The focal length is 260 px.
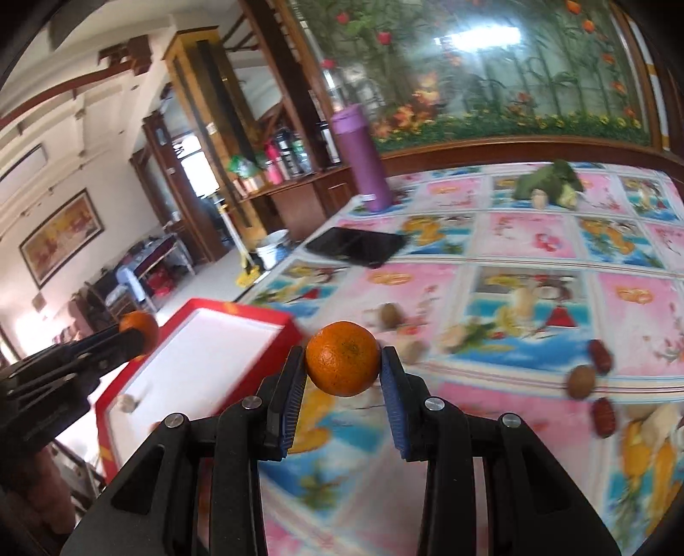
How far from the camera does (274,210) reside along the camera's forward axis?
7.155 ft

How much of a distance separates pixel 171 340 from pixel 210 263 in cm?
362.9

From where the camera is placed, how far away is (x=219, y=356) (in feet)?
0.890

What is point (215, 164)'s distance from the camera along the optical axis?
1.950 metres

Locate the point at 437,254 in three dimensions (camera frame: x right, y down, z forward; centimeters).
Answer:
(12.2, -3.9, 31.2)

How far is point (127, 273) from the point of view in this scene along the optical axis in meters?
2.595

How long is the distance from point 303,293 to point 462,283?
203mm

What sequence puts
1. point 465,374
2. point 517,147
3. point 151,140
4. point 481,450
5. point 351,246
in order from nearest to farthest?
point 481,450 → point 465,374 → point 351,246 → point 517,147 → point 151,140

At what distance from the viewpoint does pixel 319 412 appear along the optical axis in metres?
0.191

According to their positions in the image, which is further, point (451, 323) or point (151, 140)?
point (151, 140)

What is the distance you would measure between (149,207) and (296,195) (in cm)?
416.4

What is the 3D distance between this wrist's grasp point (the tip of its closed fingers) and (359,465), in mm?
83

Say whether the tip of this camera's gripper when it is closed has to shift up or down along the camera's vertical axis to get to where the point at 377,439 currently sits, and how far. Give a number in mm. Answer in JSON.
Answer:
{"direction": "down", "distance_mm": 68}

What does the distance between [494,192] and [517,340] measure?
345 mm

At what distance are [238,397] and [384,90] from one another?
1463 millimetres

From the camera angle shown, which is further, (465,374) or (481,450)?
(465,374)

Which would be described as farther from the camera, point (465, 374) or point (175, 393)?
point (175, 393)

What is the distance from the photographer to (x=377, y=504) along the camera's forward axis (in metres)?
0.116

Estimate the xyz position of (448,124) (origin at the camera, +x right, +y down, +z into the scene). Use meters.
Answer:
(0.535, -0.798, 1.043)

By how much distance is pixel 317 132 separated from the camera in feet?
4.808

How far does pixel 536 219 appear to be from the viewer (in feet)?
0.950

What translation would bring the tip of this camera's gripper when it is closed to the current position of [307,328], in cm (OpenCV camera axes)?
(-3.7, 1.1, 15.9)

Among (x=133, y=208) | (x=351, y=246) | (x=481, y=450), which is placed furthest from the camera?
(x=133, y=208)

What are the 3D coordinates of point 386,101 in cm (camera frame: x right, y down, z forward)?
(24.3, -96.7, 112.3)

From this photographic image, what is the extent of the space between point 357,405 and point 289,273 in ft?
0.871

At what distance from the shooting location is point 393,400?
8.3 centimetres

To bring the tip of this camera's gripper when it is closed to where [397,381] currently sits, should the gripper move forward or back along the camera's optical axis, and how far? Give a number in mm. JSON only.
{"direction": "back", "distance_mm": 42}
